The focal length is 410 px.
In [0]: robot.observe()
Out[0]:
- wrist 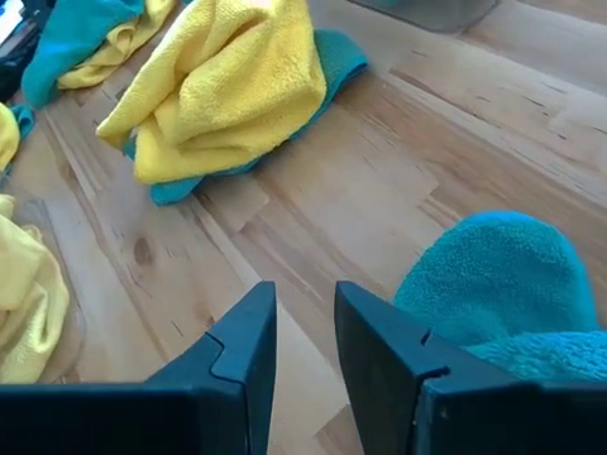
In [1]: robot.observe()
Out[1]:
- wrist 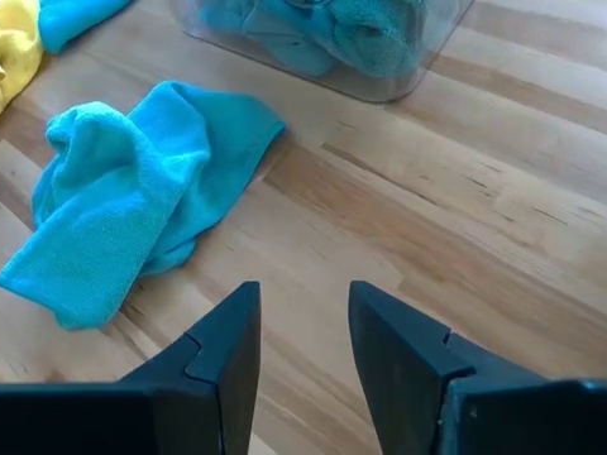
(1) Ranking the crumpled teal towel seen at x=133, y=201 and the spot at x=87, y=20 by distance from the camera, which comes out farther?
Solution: The spot at x=87, y=20 is farther.
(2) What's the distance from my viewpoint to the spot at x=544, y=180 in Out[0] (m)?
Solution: 0.244 meters from the camera.
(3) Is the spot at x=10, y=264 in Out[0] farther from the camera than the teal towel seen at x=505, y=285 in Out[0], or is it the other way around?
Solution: Looks like the spot at x=10, y=264 in Out[0].
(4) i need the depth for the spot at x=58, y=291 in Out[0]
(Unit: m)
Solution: I'd estimate 0.345 meters.
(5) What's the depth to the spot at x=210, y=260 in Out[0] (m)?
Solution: Maybe 0.312 meters.
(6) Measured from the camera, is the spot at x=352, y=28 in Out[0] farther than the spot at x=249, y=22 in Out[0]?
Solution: yep
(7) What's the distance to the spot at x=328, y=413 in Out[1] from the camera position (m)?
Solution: I'd say 0.235 meters.
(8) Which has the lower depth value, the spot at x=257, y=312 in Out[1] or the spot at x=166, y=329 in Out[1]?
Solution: Pretty sure it's the spot at x=257, y=312 in Out[1].
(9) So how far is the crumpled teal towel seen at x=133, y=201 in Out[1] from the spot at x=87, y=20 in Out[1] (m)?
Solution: The distance is about 0.254 meters.
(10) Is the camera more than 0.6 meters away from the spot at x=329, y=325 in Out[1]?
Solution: nope
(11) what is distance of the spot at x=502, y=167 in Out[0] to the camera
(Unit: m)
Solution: The camera is 0.257 meters from the spot at x=502, y=167 in Out[0].
